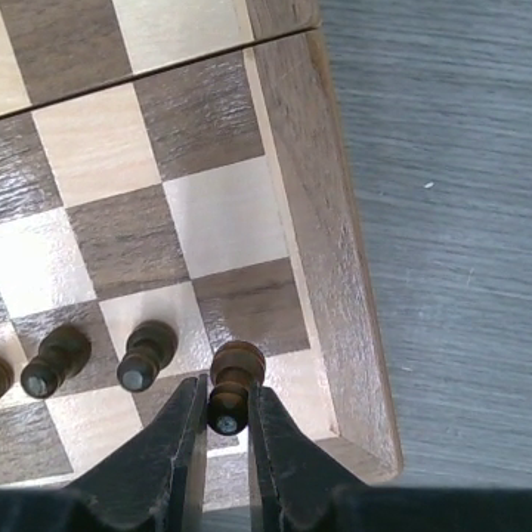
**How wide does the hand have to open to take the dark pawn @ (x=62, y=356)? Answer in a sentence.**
That'd be about 1.3 cm.

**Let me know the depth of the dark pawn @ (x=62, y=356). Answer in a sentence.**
It's 17.4 cm away.

